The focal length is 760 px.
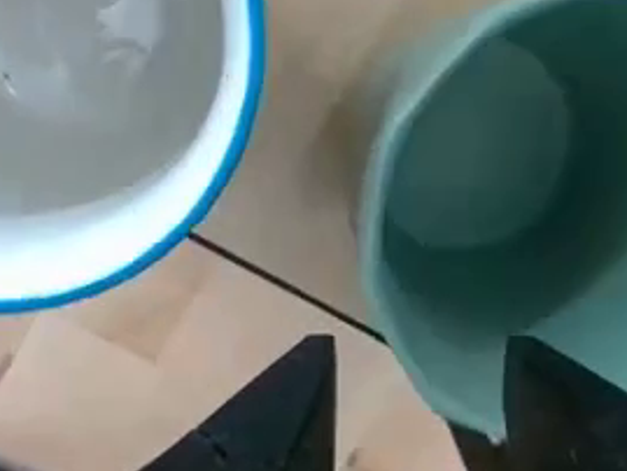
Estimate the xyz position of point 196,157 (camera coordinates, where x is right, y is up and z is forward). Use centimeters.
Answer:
(-1.9, 1.3, 12.4)

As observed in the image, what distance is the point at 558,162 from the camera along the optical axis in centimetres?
22.9

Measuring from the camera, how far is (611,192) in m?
0.200

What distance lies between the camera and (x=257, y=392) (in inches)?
3.33

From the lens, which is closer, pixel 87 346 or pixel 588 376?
pixel 588 376

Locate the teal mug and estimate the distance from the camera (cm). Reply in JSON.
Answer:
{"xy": [590, 197], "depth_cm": 21.0}

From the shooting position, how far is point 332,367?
0.096 m

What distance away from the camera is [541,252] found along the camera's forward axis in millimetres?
218

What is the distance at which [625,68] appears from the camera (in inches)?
6.88

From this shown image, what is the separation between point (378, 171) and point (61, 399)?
205 mm

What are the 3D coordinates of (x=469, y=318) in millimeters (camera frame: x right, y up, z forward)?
(40, -21, 192)

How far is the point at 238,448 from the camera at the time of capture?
70mm

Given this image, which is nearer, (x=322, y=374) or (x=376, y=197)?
(x=322, y=374)

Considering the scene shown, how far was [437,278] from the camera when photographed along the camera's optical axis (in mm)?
216

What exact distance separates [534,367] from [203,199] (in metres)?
0.056

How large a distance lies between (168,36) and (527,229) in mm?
121

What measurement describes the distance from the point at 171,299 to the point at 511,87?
14.2 cm

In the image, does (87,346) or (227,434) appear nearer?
(227,434)
